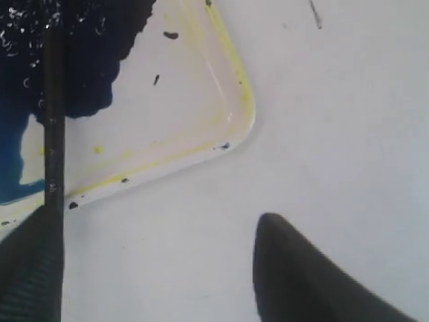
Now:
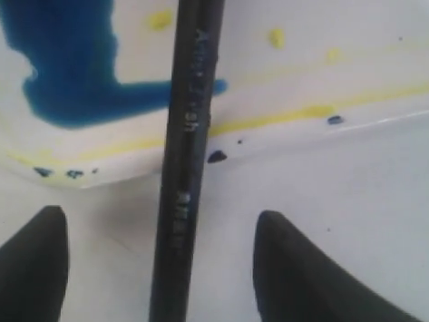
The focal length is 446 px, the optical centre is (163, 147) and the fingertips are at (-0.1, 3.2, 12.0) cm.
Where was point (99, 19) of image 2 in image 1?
[14, 153]
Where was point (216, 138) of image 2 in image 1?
[72, 196]
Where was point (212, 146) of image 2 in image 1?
[69, 200]
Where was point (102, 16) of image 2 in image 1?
[15, 152]
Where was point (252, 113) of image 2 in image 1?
[89, 183]
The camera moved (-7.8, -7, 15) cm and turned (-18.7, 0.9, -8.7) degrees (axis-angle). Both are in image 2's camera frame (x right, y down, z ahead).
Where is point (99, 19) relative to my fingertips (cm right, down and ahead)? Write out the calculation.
Match in image 1: (14, 153)
Lens distortion: small
Without the rotation = (14, 153) rotated by (18.7, -0.9, 8.7) degrees = (9, -23)
Disparity in x = 9 - 99 = -90 px
Pixels from centre = 9 - 163 = -154 px
Depth = (focal length * move right - pixels from centre * move ahead) / disparity = (446 * (-7.8) - (-154) * 15) / (-90) = (-3478.8 - (-2310)) / (-90) = -1168.8 / (-90) = 13.0 cm
Right of the camera = (x - centre x) * depth / focal length = (99 - 163) * 13.0 / 446 = -1.9 cm
Down from the camera = (y - centre y) * depth / focal length = (19 - 147) * 13.0 / 446 = -3.7 cm
Offset = (right, down, depth) - fingertips = (-1.9, -3.7, 13.0) - (-0.1, 3.2, 12.0) = (-1.8, -6.9, 1.0) cm
Between the fingers? no
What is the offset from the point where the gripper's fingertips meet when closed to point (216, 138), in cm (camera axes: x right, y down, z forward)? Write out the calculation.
Match in image 1: (72, 196)
Lens distortion: small
Without the rotation = (72, 196) rotated by (18.7, -0.9, 8.7) degrees = (67, 34)
Disparity in x = 67 - 216 = -149 px
Pixels from centre = 67 - 163 = -96 px
Depth = (focal length * move right - pixels from centre * move ahead) / disparity = (446 * (-7.8) - (-96) * 15) / (-149) = (-3478.8 - (-1440)) / (-149) = -2038.8 / (-149) = 13.7 cm
Right of the camera = (x - centre x) * depth / focal length = (216 - 163) * 13.7 / 446 = 1.6 cm
Down from the camera = (y - centre y) * depth / focal length = (138 - 147) * 13.7 / 446 = -0.3 cm
Offset = (right, down, depth) - fingertips = (1.6, -0.3, 13.7) - (-0.1, 3.2, 12.0) = (1.7, -3.5, 1.7) cm
Between the fingers? no
